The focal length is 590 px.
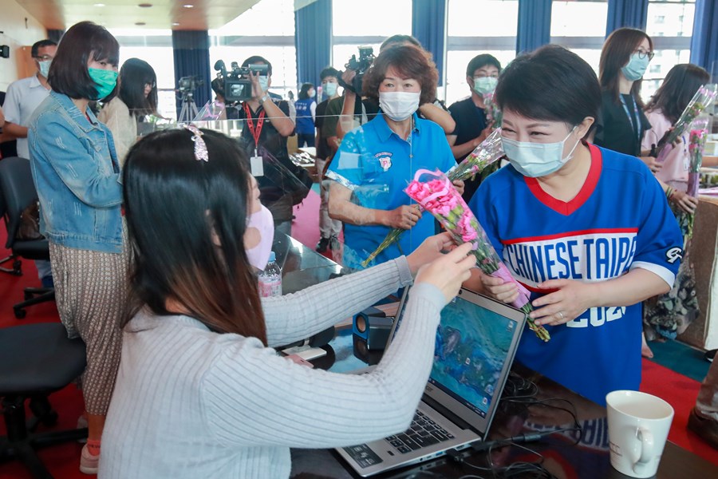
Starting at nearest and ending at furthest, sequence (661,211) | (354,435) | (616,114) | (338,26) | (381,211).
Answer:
(354,435), (661,211), (381,211), (616,114), (338,26)

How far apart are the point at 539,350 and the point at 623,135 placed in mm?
1878

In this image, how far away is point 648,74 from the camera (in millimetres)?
10180

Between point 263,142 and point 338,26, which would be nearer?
point 263,142

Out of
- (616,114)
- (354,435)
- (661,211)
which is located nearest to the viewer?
(354,435)

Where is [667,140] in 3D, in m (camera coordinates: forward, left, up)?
(3.01, -1.58, 0.51)

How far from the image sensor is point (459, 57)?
10805mm

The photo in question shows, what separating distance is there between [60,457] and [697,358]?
3.18 m

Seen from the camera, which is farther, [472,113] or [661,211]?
[472,113]

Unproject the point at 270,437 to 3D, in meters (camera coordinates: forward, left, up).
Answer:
(0.78, 0.12, -0.26)

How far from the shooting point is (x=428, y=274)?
3.16ft

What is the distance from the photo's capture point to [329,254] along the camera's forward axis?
4.81 meters

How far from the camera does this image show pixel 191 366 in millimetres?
775

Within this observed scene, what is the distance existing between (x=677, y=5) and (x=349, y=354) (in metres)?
11.3

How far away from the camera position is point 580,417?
3.76 feet

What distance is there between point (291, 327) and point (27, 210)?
116 inches

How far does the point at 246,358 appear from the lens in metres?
0.78

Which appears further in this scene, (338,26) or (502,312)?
(338,26)

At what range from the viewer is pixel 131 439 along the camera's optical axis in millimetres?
842

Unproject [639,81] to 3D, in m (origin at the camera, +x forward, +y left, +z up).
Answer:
(3.18, -1.52, 0.86)

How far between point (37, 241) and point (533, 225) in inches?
127

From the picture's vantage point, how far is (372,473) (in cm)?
98

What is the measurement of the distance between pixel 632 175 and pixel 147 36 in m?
13.3
